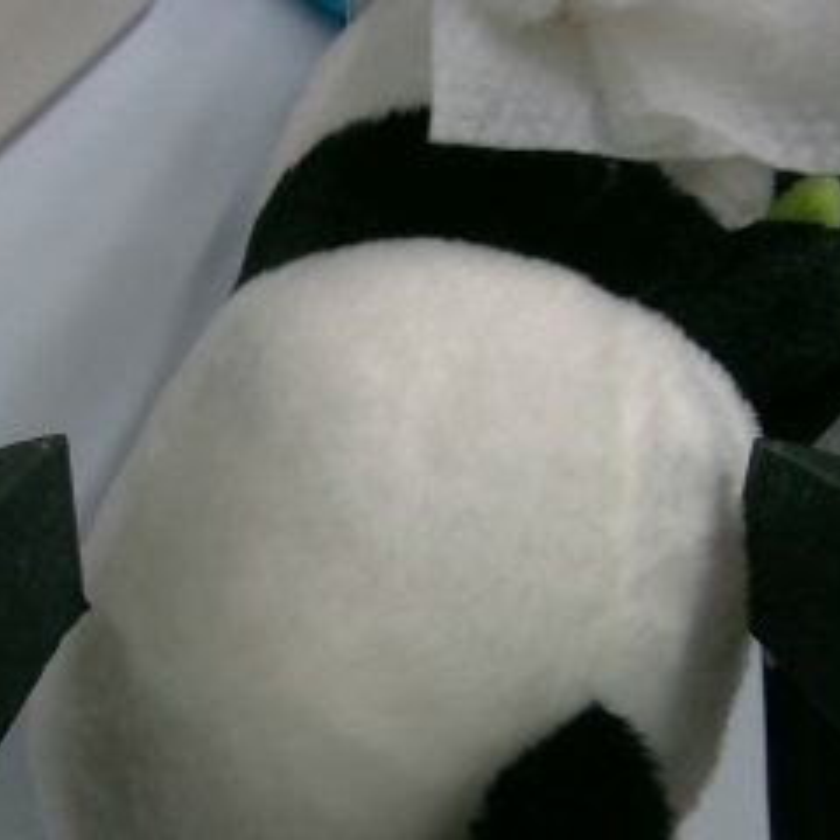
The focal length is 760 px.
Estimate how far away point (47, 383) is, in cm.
23.1
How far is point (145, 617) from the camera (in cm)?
12.4
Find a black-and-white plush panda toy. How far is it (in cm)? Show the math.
Position in the image: (404, 645)
Edges: (165, 392), (743, 585)
Size in the image = sqrt((743 - 165)^2 + (585 - 392)^2) = 609 px
Physical size ≈ 9.4 cm
Depth = focal length * physical size / size in the image = 760 * 9.4 / 609 = 11.7 cm
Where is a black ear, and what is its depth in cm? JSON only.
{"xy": [575, 792], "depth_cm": 11.0}
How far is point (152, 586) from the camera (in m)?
0.125
